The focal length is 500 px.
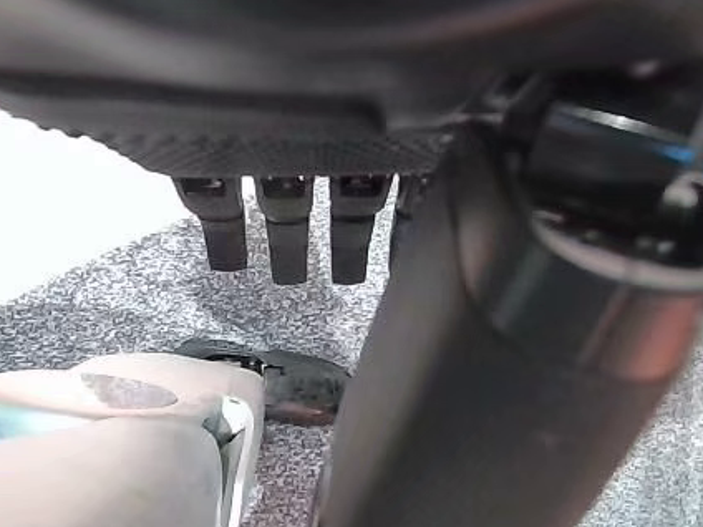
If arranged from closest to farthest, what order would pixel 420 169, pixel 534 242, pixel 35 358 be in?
pixel 534 242 < pixel 420 169 < pixel 35 358

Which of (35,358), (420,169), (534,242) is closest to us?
(534,242)

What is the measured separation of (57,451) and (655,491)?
0.61 meters

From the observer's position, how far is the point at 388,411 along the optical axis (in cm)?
6.9

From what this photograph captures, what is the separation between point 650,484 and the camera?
1.778 ft

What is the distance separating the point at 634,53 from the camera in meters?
0.06

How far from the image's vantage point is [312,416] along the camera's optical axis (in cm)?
45.4

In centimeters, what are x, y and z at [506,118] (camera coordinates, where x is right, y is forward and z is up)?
(1.7, 6.0, 1.6)

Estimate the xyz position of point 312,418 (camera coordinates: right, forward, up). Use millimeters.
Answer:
(-35, 455, -145)

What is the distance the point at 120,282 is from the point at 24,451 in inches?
14.52

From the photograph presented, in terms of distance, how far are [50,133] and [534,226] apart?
20.70 inches

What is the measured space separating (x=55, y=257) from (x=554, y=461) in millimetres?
498

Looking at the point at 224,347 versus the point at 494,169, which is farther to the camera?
the point at 224,347

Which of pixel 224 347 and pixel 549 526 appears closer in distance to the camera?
pixel 549 526

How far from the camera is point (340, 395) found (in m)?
0.47

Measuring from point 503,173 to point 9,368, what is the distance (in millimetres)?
512

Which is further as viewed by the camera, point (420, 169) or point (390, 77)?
point (420, 169)

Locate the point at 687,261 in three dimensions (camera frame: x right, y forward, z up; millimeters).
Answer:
(36, 57, 0)

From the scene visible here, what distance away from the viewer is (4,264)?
445 mm

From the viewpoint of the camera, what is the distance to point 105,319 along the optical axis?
0.46m

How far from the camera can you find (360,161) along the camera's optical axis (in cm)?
8.0

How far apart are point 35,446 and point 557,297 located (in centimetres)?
13.9

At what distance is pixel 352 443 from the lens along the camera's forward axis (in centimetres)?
7.8
